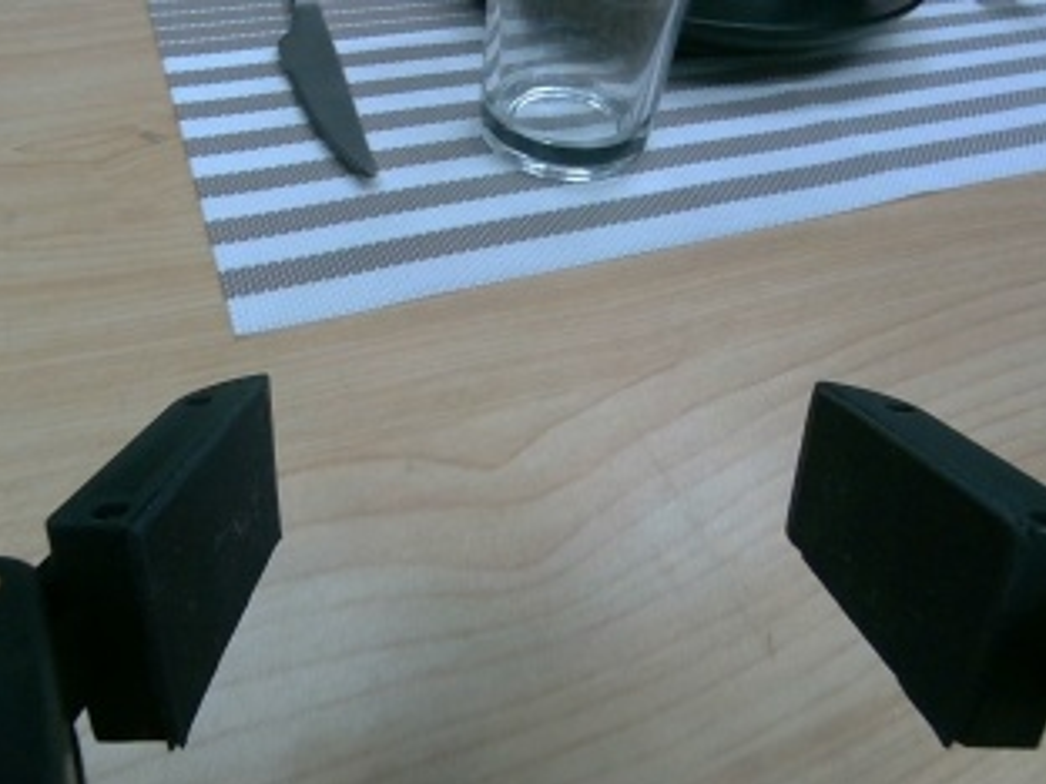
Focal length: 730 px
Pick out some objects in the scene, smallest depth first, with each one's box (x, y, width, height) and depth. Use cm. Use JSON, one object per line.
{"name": "clear drinking glass", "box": [483, 0, 204, 181], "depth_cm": 21.7}
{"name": "table knife", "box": [278, 0, 101, 178], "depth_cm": 27.0}

